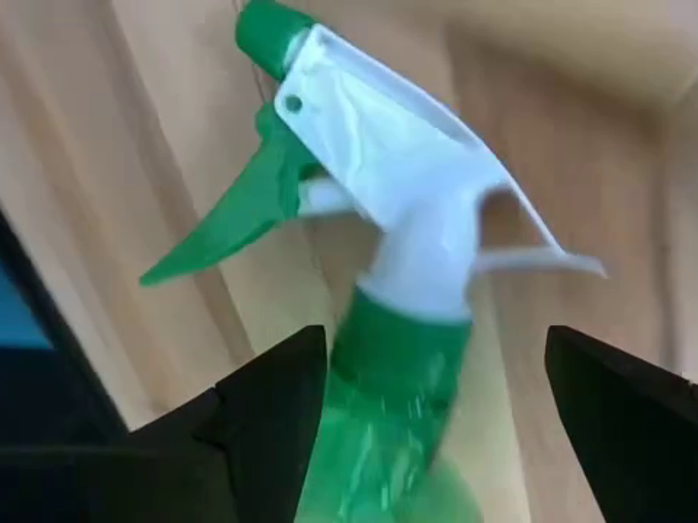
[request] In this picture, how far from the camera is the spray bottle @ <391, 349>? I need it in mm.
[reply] 107
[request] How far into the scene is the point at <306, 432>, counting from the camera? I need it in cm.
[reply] 9.0
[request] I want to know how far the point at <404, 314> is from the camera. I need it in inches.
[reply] 4.1
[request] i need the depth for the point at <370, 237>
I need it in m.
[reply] 0.133
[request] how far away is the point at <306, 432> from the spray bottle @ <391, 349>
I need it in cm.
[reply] 2.7
